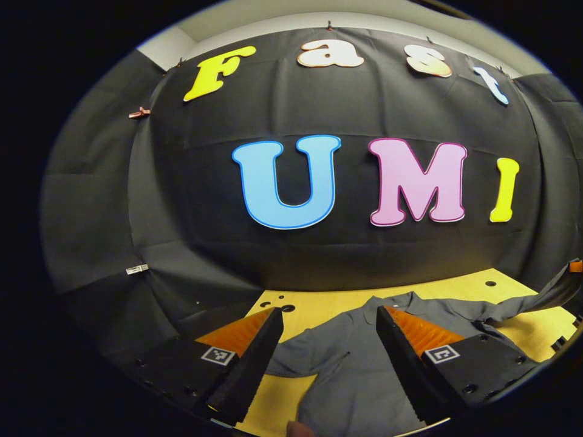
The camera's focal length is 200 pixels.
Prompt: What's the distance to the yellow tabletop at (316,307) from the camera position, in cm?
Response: around 60.2cm

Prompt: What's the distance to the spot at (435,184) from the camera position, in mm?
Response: around 465mm

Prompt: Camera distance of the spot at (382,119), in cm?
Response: around 46.6cm

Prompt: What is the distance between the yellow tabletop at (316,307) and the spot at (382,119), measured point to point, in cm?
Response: around 72.9cm

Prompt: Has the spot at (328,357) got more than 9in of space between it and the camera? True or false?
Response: true

